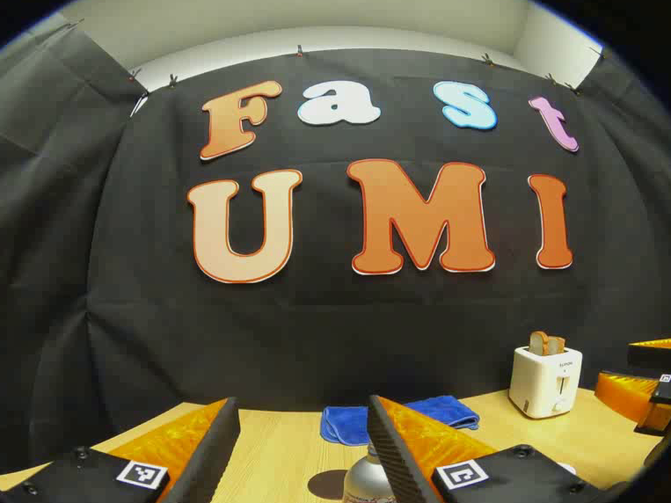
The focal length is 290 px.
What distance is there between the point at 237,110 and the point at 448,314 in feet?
2.832

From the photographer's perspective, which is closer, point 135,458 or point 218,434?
point 135,458

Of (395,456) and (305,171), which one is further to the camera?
(305,171)

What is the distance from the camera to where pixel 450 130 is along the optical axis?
0.696 m

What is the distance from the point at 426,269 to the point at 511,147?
53.5cm

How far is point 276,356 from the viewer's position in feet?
1.905

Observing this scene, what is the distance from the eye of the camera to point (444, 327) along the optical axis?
606mm

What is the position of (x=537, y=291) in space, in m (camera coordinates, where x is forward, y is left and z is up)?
(0.590, -0.533, -0.095)

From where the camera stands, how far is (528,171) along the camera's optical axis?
0.647 m

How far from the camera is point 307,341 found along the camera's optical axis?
1.920 ft

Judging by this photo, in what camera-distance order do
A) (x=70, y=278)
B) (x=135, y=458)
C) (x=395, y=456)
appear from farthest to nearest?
(x=70, y=278), (x=395, y=456), (x=135, y=458)

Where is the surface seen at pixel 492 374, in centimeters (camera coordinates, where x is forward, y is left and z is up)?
(59.7, -43.3, -34.7)

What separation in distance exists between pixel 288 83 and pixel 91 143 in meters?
0.689

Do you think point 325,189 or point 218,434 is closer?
point 218,434

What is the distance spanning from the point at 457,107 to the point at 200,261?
0.900m

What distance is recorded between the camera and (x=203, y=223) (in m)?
0.636

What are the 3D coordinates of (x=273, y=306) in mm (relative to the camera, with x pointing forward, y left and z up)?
(595, 137, -136)

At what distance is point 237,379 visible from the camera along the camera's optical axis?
57.3cm

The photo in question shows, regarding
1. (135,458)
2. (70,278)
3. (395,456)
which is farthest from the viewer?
(70,278)

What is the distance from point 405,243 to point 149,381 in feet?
2.548

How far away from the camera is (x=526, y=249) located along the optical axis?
624 millimetres

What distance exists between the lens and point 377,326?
0.593m

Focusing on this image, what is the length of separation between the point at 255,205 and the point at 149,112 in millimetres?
654
